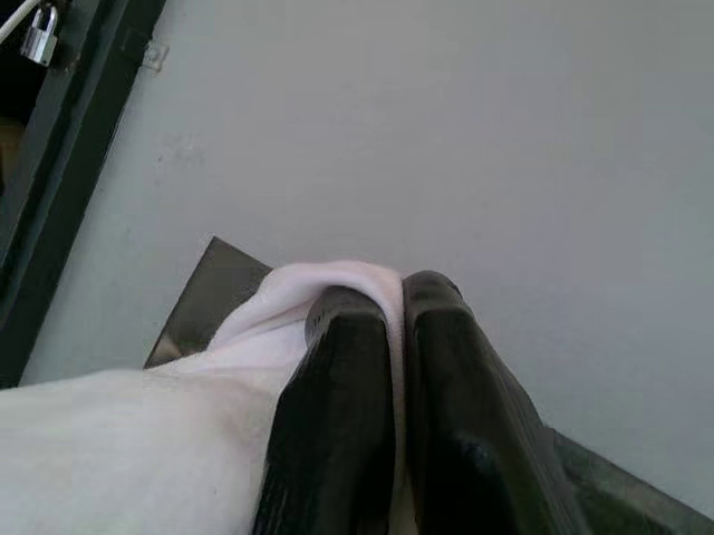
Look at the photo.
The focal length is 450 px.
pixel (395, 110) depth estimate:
0.483 m
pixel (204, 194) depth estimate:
0.556 m
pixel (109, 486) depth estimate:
0.063 m
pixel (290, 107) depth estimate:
0.524 m
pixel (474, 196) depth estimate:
0.458 m
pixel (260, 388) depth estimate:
0.097 m
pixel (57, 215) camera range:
0.603 m
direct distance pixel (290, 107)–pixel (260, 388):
0.477 m
